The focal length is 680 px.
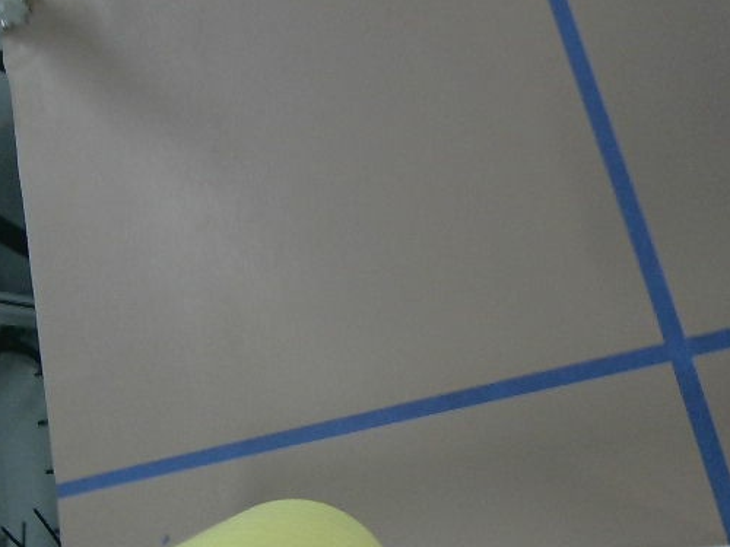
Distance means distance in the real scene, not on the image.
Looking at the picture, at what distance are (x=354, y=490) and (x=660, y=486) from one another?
0.534ft

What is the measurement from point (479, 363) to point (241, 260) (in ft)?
0.54

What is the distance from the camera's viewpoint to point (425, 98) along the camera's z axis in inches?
16.22

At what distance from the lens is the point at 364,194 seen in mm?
415

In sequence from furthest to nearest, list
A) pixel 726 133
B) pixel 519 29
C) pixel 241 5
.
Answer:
pixel 241 5 → pixel 519 29 → pixel 726 133

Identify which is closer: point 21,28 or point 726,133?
point 726,133

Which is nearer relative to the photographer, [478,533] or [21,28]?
[478,533]

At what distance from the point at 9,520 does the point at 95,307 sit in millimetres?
1078

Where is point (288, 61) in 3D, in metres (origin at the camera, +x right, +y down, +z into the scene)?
(-0.050, -0.138, 0.449)

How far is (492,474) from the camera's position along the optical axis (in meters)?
0.36

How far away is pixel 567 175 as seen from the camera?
1.235 ft

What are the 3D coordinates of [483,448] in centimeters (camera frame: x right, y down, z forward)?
(6.5, 9.5, 36.7)

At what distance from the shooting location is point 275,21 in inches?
18.02

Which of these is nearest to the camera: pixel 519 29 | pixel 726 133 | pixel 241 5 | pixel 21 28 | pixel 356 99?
pixel 726 133

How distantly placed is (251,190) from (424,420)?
0.18 meters

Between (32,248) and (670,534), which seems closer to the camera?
(670,534)

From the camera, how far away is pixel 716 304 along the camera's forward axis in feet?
1.12

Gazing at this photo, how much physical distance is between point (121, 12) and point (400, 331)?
0.32m

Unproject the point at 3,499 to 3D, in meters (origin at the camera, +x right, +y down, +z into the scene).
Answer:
(-0.711, 0.446, 1.316)

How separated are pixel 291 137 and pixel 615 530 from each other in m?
0.29

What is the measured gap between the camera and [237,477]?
41.2 centimetres

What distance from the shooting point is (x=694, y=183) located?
0.35 m

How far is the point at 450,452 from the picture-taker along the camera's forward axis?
372 millimetres
